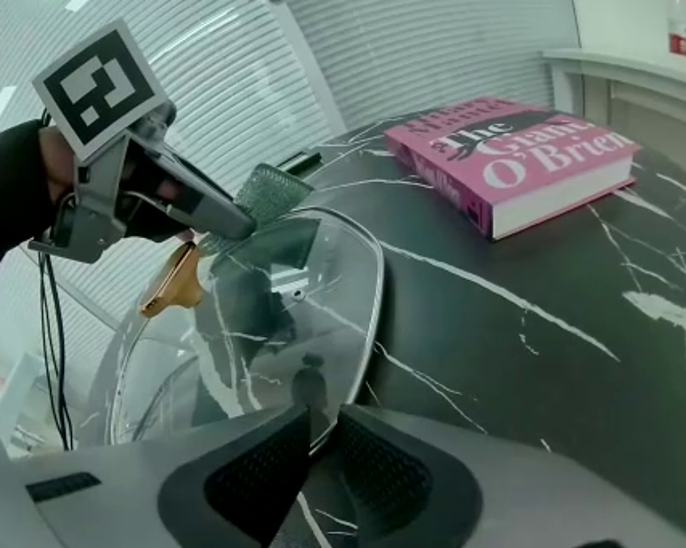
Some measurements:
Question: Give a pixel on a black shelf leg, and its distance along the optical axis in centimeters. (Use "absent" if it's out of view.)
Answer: absent

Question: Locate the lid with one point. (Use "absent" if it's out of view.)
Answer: (298, 294)

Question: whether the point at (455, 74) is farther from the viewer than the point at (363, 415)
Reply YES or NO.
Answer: YES

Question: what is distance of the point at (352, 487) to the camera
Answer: It's roughly 8.4 centimetres from the lens.

